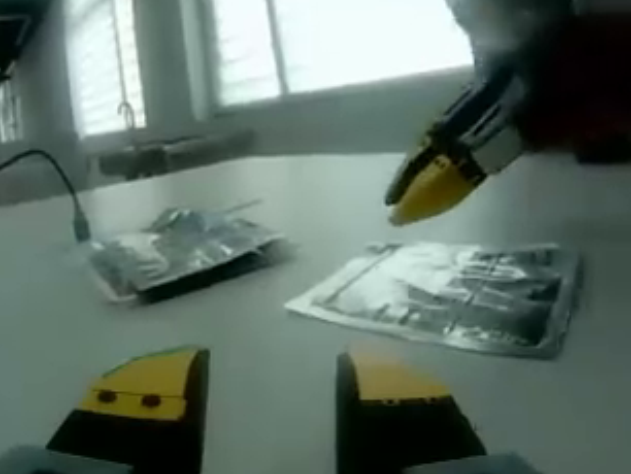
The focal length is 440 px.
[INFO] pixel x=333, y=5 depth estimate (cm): 158.2
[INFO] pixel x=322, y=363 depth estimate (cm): 20.6
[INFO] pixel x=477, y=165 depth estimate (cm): 26.4
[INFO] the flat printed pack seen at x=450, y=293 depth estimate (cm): 25.9
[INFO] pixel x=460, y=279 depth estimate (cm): 27.5
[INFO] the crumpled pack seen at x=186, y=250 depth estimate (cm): 37.1
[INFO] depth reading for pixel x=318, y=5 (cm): 162.6
